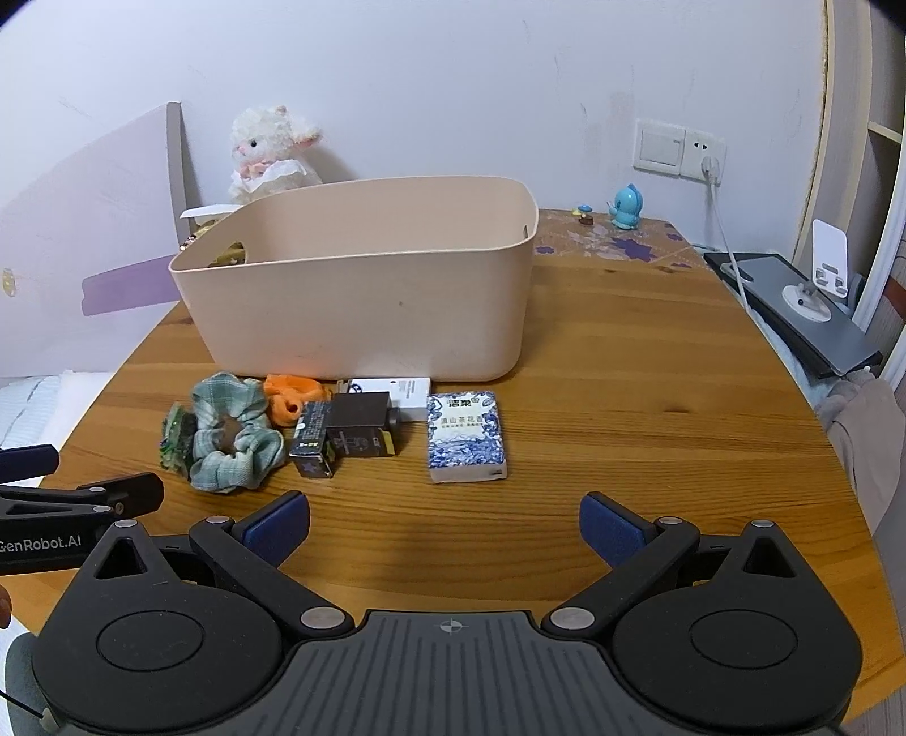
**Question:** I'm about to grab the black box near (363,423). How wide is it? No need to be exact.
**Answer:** Roughly 5 centimetres.

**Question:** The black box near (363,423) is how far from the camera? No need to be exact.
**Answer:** That's 26 centimetres.

